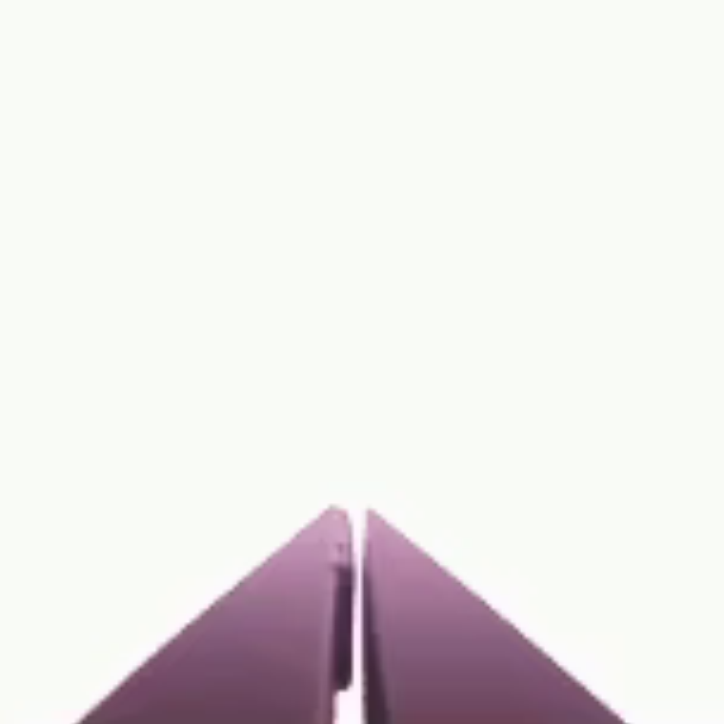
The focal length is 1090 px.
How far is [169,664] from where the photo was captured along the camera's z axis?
0.359ft

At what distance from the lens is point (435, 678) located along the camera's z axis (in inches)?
4.23

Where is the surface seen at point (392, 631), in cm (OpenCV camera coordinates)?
(0.3, 3.0, 11.9)

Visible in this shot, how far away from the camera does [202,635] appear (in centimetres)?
11.6

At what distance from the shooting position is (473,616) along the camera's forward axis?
0.123m

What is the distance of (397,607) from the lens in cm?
12.5

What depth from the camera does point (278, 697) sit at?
0.105m

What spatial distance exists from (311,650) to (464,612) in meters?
0.019

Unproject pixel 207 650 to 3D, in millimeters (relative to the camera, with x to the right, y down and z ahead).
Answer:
(-16, 30, 113)

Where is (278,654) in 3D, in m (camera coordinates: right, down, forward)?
(-0.009, 0.031, 0.113)

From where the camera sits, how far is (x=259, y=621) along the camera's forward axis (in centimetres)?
12.0

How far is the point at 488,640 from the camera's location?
11.6 cm

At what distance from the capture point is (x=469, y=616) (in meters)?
0.123
